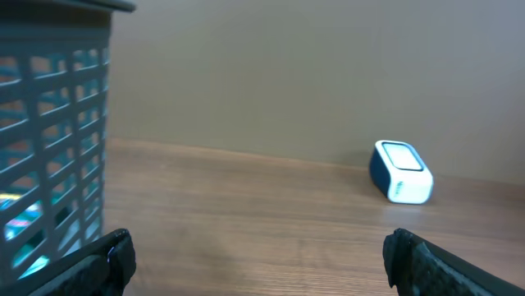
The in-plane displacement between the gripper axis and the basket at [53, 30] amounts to 115 millimeters to the left and 67 millimeters up.
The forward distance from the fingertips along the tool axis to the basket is 88 millimeters.
